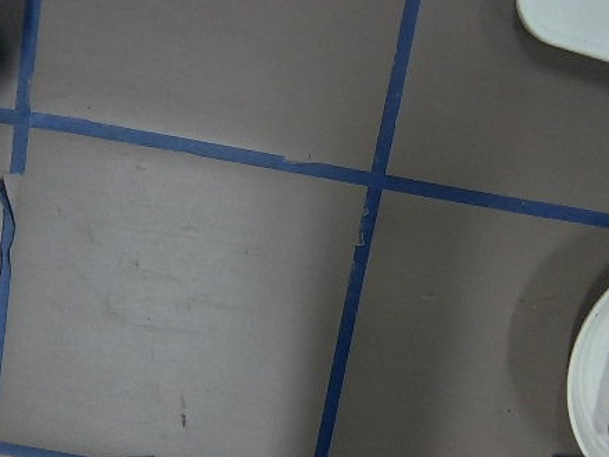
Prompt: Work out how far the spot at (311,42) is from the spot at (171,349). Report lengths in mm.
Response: 232mm

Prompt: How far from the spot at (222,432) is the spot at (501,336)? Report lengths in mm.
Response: 211mm

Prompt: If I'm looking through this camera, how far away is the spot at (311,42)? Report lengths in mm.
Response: 424mm

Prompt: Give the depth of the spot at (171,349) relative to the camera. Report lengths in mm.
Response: 454mm

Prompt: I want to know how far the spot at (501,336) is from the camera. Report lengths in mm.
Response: 456mm

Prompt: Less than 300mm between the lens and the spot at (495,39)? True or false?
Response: False

